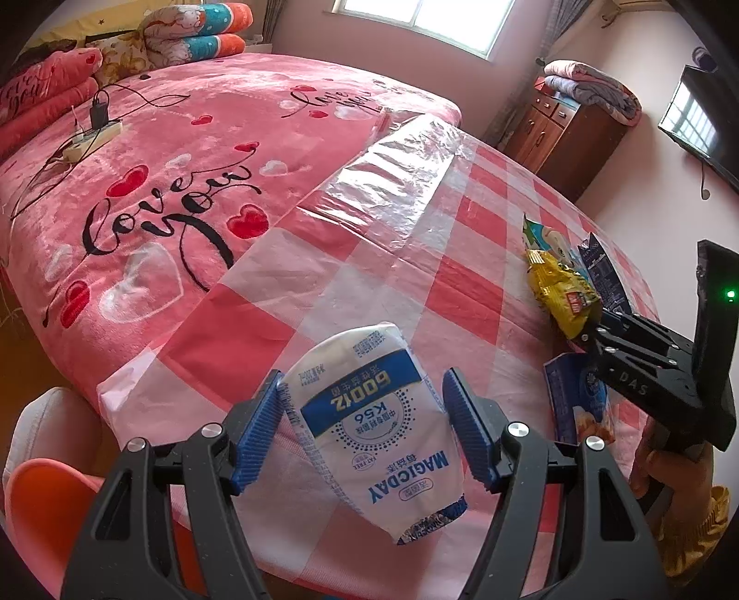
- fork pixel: Not in the image.
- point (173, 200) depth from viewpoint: 299 mm.
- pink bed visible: Yep.
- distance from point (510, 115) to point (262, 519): 2616 mm.
